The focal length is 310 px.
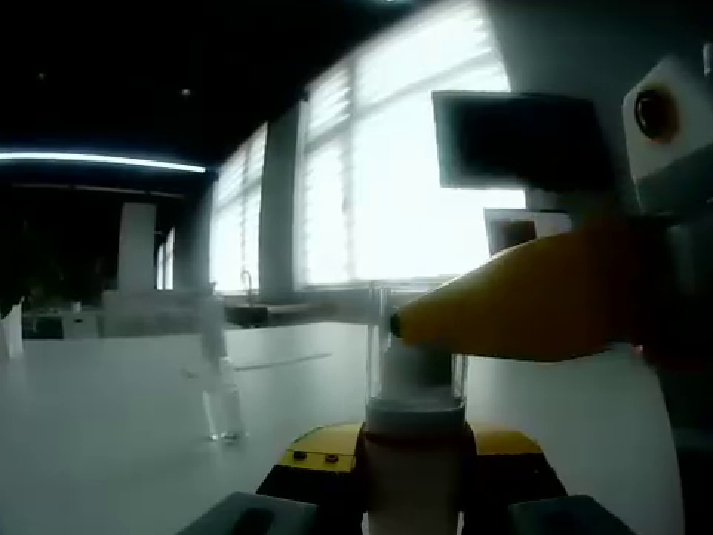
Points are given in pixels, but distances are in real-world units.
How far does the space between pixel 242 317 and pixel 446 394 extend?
2.270 m

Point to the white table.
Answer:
(95, 449)

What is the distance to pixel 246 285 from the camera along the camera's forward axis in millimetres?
3122

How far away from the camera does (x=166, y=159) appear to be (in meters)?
3.341

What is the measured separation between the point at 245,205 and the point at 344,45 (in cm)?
193.1

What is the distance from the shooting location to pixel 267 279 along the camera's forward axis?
2.757 metres

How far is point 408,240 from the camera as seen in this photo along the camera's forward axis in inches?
66.87

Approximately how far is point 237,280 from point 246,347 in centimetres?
270.6

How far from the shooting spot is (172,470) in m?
0.167

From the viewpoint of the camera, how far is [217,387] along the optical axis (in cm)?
23.1

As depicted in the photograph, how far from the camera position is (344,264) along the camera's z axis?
205.6 cm

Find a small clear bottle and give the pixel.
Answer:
(221, 402)

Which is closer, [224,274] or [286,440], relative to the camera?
[286,440]

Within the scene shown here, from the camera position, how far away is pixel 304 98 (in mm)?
2640

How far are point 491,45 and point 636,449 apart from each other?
1.907 meters

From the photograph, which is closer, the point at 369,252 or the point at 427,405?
the point at 427,405

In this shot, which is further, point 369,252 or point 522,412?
point 369,252

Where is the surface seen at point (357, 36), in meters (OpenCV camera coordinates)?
(-0.068, -1.987, 2.183)

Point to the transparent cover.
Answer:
[421,377]

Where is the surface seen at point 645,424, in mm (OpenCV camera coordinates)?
(224, 123, 145)
